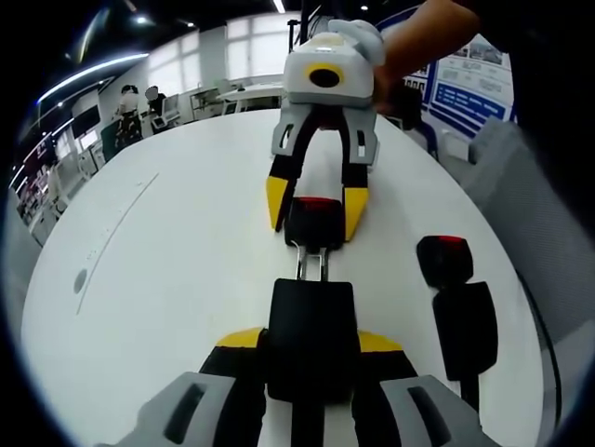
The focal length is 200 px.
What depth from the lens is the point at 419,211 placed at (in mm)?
213

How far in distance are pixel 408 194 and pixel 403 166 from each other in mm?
90

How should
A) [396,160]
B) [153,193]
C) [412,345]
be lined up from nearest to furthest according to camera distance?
[412,345] < [153,193] < [396,160]

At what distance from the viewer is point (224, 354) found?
74 mm

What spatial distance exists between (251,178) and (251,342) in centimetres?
22.1

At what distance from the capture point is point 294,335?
9.5cm

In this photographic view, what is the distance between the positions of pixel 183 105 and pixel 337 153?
443.0cm

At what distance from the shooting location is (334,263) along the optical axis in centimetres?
16.5

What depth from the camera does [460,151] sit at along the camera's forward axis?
1005mm

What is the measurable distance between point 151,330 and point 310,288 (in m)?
0.143

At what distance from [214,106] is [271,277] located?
14.356ft

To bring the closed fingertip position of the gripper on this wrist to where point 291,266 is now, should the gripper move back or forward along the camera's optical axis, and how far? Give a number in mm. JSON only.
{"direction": "forward", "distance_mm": 47}

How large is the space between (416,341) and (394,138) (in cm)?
44.8

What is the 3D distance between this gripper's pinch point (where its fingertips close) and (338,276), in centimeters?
5.5

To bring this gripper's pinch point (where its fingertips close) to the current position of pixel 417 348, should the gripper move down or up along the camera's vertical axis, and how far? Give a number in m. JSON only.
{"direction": "down", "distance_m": 0.021}

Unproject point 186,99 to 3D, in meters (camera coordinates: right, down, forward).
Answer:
(-2.472, -2.887, 2.682)

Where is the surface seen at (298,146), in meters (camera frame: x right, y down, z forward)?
(-0.008, -0.088, 0.170)

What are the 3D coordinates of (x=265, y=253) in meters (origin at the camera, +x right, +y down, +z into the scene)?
(-0.037, 0.012, 0.171)

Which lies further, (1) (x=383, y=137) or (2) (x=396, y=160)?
(1) (x=383, y=137)

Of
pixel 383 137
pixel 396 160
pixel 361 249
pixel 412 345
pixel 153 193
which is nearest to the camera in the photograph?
pixel 412 345

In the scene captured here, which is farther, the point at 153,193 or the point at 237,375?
the point at 153,193

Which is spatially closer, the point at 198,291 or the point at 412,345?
the point at 412,345

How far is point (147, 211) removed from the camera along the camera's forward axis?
0.710ft

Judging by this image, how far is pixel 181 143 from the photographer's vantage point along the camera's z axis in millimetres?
403

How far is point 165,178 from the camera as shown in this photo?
10.93 inches

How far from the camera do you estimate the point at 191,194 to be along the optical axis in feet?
0.777

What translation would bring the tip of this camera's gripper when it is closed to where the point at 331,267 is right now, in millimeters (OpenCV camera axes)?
(17, -36, 47)
